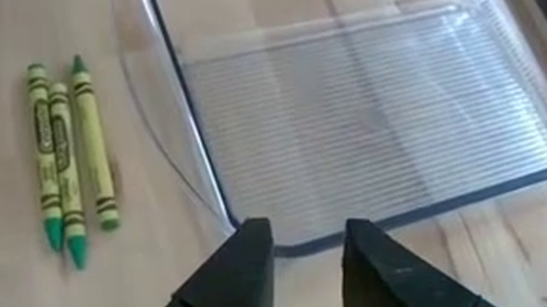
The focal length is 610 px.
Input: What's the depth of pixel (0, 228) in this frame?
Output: 260 mm
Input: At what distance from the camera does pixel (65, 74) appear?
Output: 300 mm
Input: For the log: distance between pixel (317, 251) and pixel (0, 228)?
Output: 140 mm
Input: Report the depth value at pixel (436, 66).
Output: 348 mm
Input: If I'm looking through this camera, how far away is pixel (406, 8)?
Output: 364 mm
